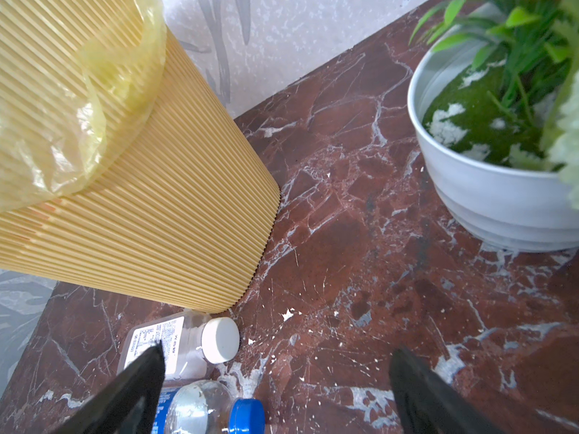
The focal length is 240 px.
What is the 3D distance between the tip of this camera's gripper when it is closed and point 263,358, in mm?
173

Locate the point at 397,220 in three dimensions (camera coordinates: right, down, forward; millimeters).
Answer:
(104, 3, 245)

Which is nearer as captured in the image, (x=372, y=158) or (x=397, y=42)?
(x=372, y=158)

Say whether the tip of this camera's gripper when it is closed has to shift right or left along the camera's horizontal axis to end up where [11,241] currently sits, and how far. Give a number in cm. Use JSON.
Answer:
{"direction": "left", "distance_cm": 15.5}

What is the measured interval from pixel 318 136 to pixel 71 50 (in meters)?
0.282

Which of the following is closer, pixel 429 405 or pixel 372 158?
pixel 429 405

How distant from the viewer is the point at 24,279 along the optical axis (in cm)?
60.9

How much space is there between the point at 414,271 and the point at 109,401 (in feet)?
0.717

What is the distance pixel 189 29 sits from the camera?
417 millimetres

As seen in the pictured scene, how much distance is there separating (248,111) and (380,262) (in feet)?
1.297

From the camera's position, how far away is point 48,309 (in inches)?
21.93

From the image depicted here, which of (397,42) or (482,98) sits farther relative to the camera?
(397,42)

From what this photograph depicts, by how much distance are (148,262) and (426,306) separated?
22.5 cm

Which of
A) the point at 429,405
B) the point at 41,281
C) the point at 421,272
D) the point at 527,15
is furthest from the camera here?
the point at 41,281

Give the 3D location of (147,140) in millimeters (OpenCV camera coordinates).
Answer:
(-103, -51, 170)

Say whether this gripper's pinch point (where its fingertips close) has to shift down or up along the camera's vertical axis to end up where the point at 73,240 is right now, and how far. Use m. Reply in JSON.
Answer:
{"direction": "up", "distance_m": 0.037}

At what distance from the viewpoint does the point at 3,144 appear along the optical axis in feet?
0.364

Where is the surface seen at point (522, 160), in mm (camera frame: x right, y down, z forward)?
(104, -24, 117)

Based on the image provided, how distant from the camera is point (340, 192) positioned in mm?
292

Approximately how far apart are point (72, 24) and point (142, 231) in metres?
0.122

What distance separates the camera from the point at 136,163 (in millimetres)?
166

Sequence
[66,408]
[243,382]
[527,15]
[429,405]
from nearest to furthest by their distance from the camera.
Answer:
[429,405] < [527,15] < [243,382] < [66,408]

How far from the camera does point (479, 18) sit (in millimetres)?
130

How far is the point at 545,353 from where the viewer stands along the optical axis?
0.161 meters

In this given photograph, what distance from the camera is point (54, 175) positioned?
0.127 m

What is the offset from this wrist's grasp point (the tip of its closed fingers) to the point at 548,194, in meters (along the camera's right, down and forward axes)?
(0.115, -0.060, 0.016)

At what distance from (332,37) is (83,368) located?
672 millimetres
